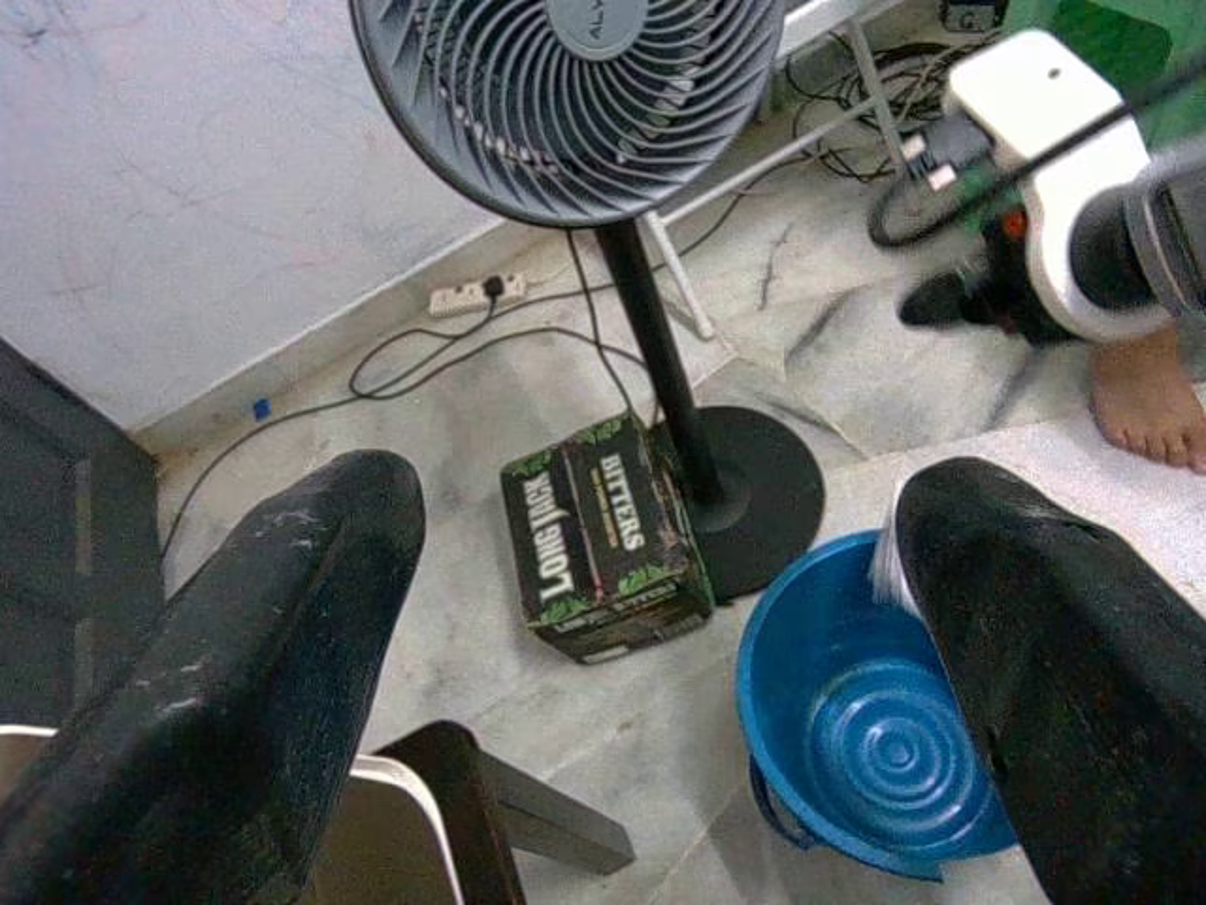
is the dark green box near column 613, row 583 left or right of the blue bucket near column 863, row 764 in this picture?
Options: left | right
left

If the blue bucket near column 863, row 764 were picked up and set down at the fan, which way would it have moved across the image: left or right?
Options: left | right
left

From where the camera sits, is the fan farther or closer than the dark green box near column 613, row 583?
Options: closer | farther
closer

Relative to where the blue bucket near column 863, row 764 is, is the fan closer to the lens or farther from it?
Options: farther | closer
closer

